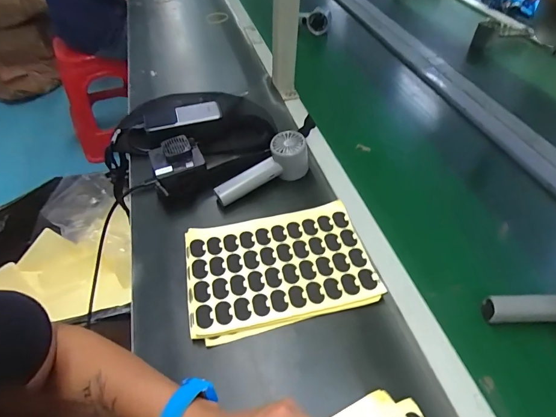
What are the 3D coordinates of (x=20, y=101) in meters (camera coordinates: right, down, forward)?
(-1.462, -0.605, 2.025)

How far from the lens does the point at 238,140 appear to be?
63.0cm

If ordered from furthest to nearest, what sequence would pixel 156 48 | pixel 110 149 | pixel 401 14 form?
pixel 401 14, pixel 156 48, pixel 110 149

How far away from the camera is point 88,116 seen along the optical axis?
1617 millimetres

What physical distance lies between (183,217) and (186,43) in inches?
32.03

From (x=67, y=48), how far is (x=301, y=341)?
5.247 feet

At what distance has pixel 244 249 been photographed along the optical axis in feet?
1.565

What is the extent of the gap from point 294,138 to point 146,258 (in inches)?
11.02

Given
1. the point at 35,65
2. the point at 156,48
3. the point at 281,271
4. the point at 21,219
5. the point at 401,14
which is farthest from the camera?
the point at 35,65

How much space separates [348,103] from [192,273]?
3.145 ft

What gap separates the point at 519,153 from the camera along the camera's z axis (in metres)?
0.614

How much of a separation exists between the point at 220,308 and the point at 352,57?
34.73 inches

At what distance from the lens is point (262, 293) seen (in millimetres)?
432

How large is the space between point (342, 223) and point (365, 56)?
715 mm

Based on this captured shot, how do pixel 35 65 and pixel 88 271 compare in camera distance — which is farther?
pixel 35 65

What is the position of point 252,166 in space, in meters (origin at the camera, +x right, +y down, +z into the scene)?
(-0.040, -0.064, 0.549)

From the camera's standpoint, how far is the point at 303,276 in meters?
0.446

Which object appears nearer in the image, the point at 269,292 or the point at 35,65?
the point at 269,292

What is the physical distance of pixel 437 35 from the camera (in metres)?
1.274

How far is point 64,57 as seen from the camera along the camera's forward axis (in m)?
1.434

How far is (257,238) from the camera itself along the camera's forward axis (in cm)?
48.9

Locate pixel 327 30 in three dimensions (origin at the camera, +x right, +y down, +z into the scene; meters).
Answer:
(0.137, -0.490, 0.979)
